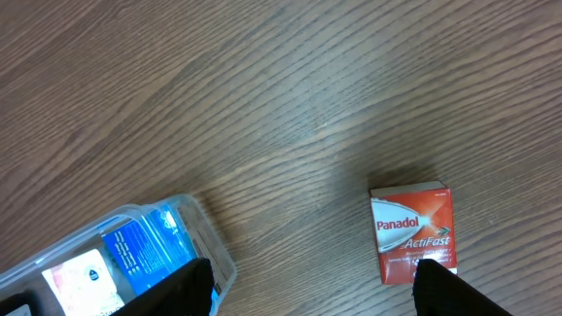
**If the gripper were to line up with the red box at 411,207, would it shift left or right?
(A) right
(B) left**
A

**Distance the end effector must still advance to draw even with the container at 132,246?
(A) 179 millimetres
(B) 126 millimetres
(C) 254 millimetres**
A

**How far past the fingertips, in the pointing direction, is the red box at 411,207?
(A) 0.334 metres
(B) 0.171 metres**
B

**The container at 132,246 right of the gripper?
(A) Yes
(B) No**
B

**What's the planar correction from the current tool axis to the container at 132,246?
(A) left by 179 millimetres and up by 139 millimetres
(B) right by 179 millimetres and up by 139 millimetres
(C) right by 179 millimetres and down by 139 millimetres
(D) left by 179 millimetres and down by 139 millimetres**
D

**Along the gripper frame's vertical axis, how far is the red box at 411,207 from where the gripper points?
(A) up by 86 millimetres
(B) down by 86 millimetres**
B

